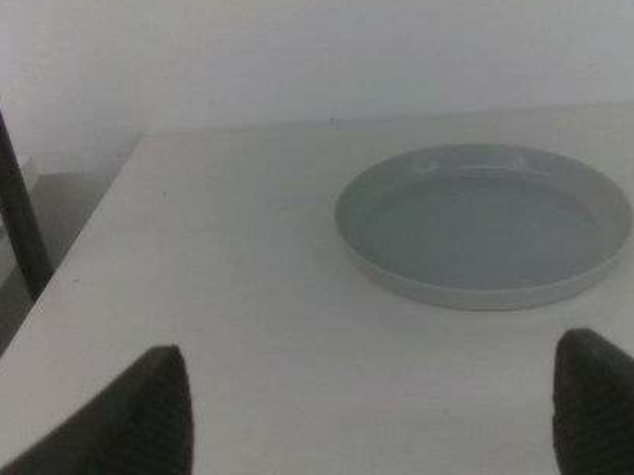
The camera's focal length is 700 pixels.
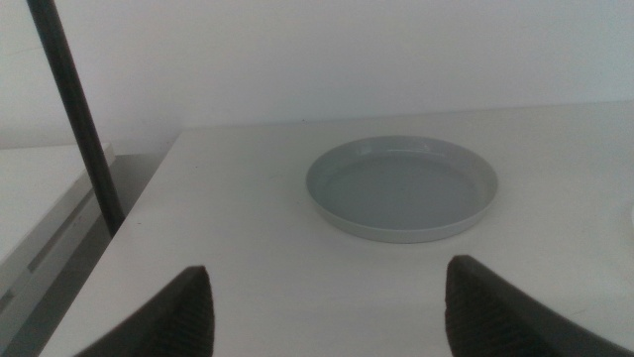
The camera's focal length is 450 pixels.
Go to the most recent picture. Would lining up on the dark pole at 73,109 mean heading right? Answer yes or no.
no

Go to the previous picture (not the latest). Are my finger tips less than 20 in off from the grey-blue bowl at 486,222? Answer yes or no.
yes

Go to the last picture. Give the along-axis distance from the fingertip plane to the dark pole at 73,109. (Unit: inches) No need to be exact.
approximately 11 in

